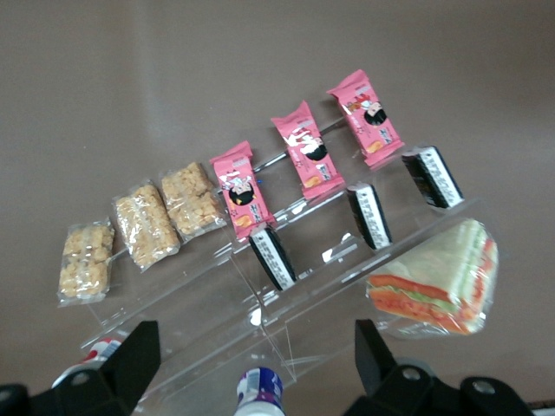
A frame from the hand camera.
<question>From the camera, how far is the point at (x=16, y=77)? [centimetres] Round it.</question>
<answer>49cm.</answer>
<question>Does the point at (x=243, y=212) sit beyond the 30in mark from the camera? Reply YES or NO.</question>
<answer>NO.</answer>
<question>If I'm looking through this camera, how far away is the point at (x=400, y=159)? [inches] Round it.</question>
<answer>20in.</answer>
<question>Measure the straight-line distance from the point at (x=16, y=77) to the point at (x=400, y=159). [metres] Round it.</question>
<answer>0.59m.</answer>
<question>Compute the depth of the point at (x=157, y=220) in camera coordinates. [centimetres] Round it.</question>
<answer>47cm.</answer>
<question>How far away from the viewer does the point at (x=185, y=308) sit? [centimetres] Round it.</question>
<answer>52cm.</answer>
